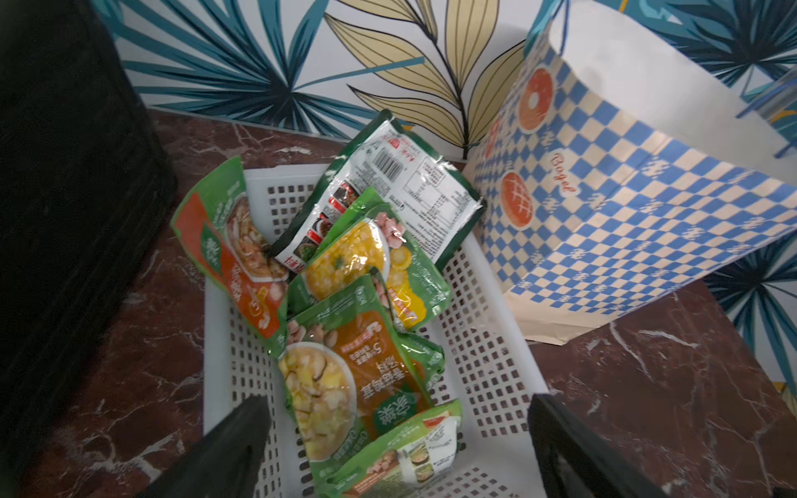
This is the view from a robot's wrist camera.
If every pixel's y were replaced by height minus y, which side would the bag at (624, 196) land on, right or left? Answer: Right.
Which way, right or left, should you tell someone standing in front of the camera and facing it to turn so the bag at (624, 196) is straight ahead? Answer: Left.
